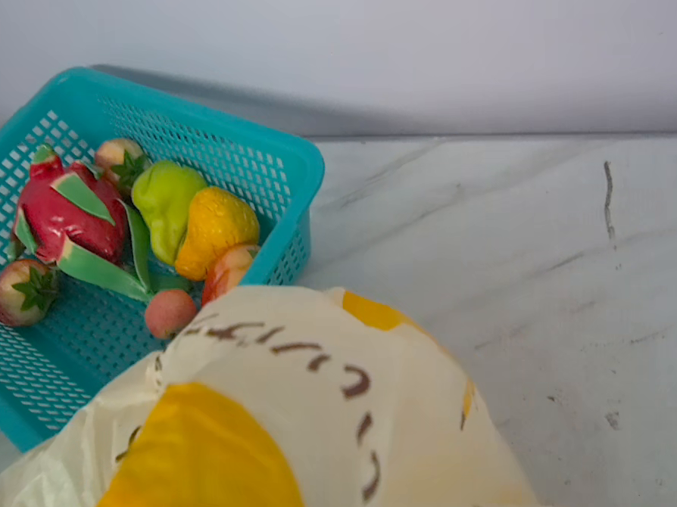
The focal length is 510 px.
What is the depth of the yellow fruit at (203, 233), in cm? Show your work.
Physical size ≈ 7.5 cm
Edge pixels: (178, 251), (247, 203)
Apparent size = √((247 - 178)² + (251 - 203)²) = 84 px
Distance = focal length × physical size / apparent size = 510 × 7.5 / 84 = 45.5 cm
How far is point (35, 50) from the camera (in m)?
0.550
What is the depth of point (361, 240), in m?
0.449
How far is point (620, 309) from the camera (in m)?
0.363
